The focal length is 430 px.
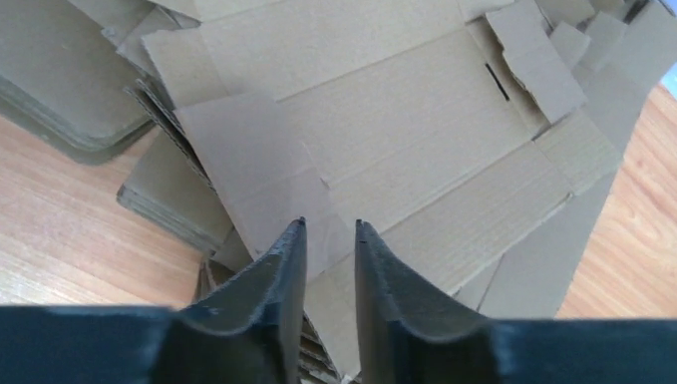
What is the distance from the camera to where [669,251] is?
0.448 metres

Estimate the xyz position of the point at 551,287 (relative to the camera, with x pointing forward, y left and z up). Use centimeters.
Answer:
(32.4, -15.9, -7.1)

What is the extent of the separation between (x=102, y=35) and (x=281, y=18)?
0.090m

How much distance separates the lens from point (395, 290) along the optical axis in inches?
3.51

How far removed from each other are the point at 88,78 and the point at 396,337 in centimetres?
18.5

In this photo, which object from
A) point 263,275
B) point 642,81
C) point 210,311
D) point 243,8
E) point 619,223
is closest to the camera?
point 210,311

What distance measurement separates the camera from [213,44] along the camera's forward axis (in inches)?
8.45

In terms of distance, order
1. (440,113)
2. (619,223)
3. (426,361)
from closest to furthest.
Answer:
(426,361) → (440,113) → (619,223)

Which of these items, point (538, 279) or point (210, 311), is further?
point (538, 279)

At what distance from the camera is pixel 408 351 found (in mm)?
61

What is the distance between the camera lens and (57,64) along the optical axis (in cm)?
18.3

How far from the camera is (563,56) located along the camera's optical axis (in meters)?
0.304

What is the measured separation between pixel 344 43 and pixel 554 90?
148mm

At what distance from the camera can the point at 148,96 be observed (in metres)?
0.188

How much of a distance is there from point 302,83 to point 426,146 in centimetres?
8.2

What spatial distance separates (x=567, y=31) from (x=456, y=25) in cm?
8.8

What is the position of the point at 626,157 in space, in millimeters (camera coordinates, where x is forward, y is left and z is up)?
(421, -282, 34)

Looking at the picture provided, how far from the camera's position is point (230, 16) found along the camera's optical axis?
220 millimetres

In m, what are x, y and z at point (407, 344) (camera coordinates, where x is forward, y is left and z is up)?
(0.062, -0.010, -0.022)

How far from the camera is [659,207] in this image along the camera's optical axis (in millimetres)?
442

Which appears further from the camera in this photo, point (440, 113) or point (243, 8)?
point (440, 113)

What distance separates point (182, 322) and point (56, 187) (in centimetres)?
21.9

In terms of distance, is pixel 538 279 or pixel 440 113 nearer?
pixel 440 113
